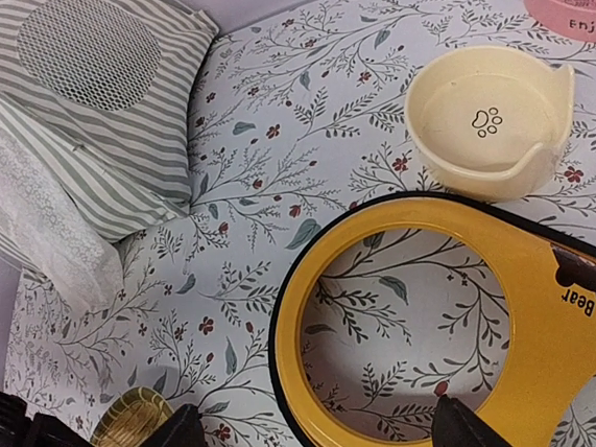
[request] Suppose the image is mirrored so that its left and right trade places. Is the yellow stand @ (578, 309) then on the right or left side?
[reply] left
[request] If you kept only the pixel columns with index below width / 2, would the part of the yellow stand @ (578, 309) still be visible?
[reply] no
